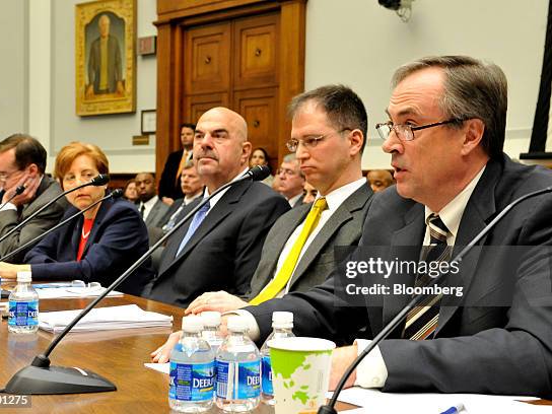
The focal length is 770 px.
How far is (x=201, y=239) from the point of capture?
305cm

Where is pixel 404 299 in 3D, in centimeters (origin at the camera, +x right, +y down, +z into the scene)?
(30, 22, 181)

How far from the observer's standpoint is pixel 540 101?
5.42 meters

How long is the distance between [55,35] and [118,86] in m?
1.56

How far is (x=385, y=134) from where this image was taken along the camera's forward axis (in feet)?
6.66

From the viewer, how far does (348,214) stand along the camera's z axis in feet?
8.19

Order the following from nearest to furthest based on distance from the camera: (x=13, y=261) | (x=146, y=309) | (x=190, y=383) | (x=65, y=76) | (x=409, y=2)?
(x=190, y=383) → (x=146, y=309) → (x=13, y=261) → (x=409, y=2) → (x=65, y=76)

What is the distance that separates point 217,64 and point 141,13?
1.37m

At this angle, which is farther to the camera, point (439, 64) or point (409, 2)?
point (409, 2)

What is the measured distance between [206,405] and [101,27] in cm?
880

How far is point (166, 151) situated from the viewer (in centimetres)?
867

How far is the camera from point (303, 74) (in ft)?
24.2

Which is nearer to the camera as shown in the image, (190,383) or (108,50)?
(190,383)

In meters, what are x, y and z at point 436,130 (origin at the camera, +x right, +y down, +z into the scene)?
(0.38, -0.18, 1.81)

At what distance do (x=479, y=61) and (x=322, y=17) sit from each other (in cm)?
555

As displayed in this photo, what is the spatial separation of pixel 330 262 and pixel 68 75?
8.37 meters

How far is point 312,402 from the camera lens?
1.18 metres

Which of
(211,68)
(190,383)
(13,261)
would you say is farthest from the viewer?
(211,68)

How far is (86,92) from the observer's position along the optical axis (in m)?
9.76

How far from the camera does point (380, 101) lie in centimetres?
664

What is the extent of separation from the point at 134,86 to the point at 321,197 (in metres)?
6.89

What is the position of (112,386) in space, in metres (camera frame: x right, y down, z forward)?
(-0.30, 0.33, 1.43)

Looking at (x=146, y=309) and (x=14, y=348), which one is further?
(x=146, y=309)
